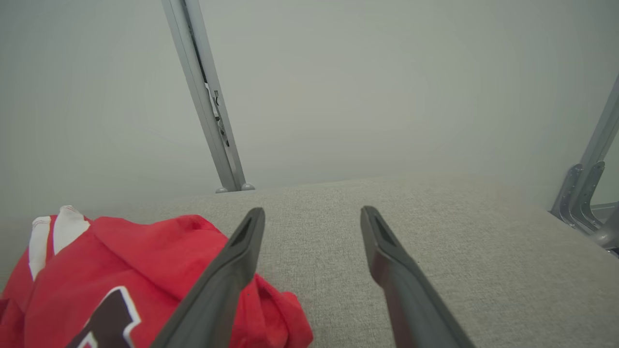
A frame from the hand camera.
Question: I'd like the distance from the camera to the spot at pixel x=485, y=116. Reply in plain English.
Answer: About 589 mm from the camera.

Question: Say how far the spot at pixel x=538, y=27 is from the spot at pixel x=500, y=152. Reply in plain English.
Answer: About 296 mm, straight-line.

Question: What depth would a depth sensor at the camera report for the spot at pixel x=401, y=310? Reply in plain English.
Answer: 64 mm.

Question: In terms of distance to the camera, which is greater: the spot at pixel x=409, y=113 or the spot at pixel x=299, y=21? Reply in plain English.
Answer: It would be the spot at pixel x=409, y=113.

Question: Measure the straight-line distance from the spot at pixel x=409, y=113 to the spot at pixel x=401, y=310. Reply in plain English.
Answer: About 624 mm.

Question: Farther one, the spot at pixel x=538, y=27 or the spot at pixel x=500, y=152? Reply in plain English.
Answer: The farther one is the spot at pixel x=500, y=152.

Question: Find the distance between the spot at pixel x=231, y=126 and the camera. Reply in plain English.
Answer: Around 626 mm.

